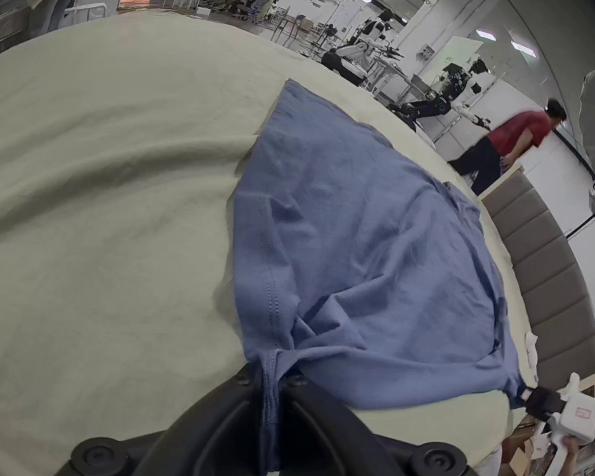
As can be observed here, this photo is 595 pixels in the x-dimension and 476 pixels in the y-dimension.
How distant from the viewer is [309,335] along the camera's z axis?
0.118 meters

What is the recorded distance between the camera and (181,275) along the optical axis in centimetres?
10.8

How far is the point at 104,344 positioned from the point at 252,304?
0.074m

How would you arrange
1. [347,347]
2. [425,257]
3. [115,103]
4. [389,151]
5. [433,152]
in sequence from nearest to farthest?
[347,347]
[115,103]
[425,257]
[389,151]
[433,152]

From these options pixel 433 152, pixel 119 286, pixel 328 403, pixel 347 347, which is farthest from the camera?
pixel 433 152

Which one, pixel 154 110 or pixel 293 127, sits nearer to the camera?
pixel 154 110

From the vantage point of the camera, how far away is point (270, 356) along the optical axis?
98 millimetres

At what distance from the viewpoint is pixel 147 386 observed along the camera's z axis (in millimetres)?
71

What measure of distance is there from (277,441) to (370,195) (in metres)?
0.234

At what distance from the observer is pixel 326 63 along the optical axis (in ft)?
10.162

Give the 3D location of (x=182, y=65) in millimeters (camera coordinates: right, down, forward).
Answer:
(-149, -247, 245)

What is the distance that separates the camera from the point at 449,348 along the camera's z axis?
18.4 cm

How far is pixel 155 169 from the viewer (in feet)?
0.430

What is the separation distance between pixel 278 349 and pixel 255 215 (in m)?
0.080

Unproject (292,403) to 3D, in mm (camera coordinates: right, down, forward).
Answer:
(0, 58, 69)

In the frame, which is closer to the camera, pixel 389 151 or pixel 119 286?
pixel 119 286

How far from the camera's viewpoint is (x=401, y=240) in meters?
0.229

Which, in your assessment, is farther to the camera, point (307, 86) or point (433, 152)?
point (433, 152)

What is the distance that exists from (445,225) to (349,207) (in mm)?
241

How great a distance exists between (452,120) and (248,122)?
12.858 feet

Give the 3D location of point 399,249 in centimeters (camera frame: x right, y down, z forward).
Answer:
(9.8, 0.9, 21.3)

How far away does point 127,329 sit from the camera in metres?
0.079

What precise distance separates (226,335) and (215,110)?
21.1cm
